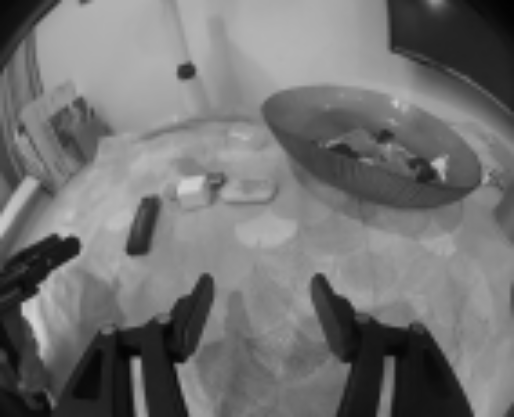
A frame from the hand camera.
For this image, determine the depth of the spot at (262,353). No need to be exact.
105mm
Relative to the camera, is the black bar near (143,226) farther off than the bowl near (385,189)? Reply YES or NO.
YES
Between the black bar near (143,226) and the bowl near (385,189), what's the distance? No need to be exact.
222mm
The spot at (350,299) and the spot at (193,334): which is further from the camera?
the spot at (350,299)
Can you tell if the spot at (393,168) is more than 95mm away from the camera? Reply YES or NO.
YES
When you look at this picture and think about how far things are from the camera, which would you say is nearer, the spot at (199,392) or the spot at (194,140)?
the spot at (199,392)
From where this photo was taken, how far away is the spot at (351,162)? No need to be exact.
116mm
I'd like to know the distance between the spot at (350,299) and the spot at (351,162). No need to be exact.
94mm
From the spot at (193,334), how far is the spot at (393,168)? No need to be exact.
206mm
